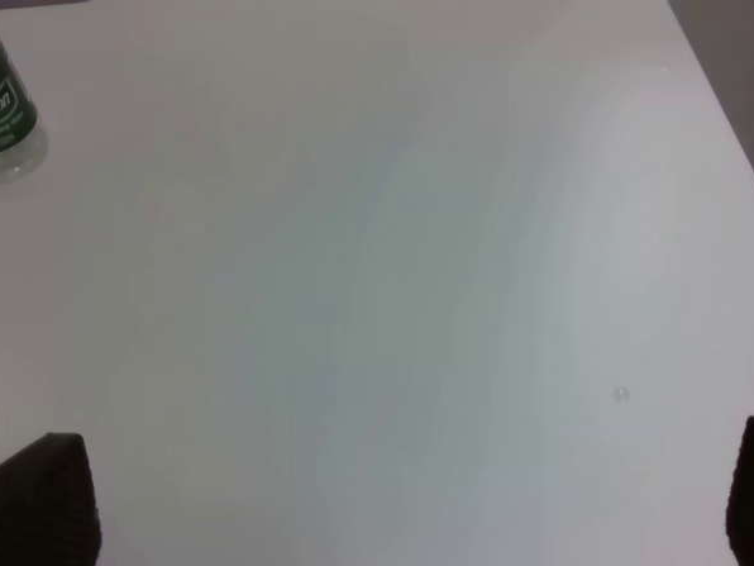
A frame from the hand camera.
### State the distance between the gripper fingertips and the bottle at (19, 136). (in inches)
About 16.6 inches straight-line.

